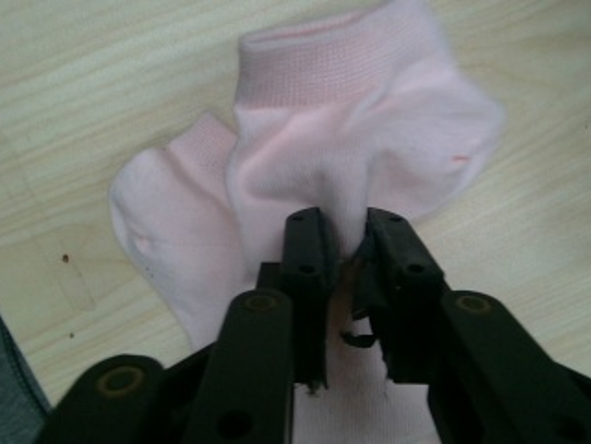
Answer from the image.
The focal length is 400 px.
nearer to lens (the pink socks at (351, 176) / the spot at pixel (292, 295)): The spot at pixel (292, 295).
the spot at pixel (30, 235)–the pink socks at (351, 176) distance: 5.1 inches.
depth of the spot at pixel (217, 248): 5.9 inches.
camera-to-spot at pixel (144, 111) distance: 6.1 inches.
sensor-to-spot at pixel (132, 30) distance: 5.9 inches.
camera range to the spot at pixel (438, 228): 6.5 inches.
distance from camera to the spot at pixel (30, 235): 6.3 inches.
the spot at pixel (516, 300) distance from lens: 6.7 inches.
